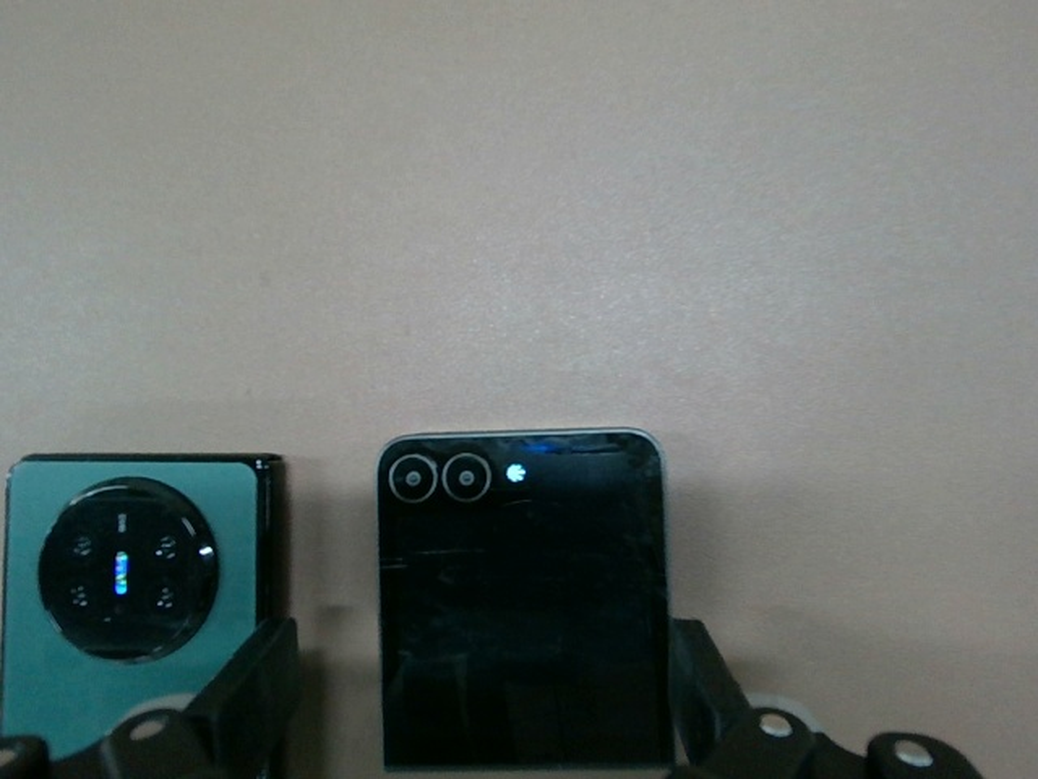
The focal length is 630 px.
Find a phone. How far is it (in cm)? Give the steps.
Pixel: (524, 544)
Endpoints: (379, 605), (666, 597)
Apparent span = √((666 - 379)² + (605 - 597)²) = 287 px
Physical span ≈ 6.9 cm
Distance from the camera = focal length · physical span / apparent span = 630 · 6.9 / 287 = 15.1 cm
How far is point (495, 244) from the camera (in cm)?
16.9
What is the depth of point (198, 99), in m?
0.17
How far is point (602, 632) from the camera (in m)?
0.15
